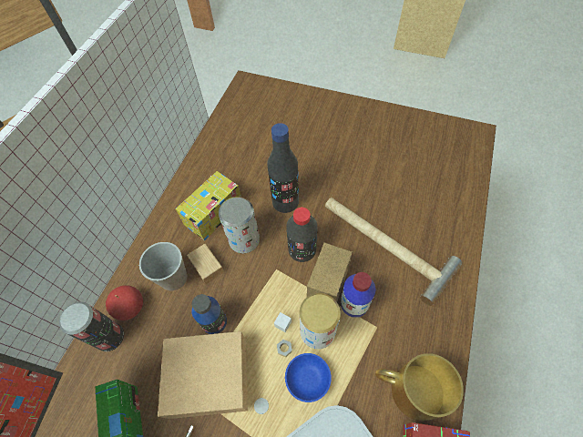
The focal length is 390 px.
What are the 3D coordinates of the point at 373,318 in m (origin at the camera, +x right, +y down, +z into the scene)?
(0.155, 0.189, 0.742)

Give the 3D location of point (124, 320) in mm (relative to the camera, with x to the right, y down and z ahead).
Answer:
(-311, 189, 729)

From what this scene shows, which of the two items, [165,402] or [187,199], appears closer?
[165,402]

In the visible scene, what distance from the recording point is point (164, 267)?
79.5 centimetres

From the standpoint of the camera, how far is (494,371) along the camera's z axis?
56.21 inches

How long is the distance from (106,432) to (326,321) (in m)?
0.366

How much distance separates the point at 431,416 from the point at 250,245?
1.420ft

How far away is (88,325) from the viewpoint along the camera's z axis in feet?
2.037

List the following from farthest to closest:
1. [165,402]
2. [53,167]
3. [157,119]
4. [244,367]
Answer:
[157,119]
[53,167]
[244,367]
[165,402]

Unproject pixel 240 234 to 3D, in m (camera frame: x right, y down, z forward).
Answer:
(-0.098, 0.030, 0.743)

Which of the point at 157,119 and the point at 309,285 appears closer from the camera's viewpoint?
the point at 309,285

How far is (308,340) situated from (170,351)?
0.234 m

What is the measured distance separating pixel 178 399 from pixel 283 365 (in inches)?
7.27

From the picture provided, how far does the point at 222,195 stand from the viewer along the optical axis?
81.2 centimetres

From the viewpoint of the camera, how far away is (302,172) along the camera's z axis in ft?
3.025

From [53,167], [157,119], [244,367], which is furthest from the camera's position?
[157,119]

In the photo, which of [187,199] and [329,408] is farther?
[187,199]

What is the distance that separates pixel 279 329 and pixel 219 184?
1.055 ft

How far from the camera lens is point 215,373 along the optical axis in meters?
0.642

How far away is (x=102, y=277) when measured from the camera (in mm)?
1030

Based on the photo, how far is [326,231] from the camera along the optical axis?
2.755ft

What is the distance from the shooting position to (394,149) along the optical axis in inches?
37.34

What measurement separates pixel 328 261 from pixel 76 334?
16.86 inches
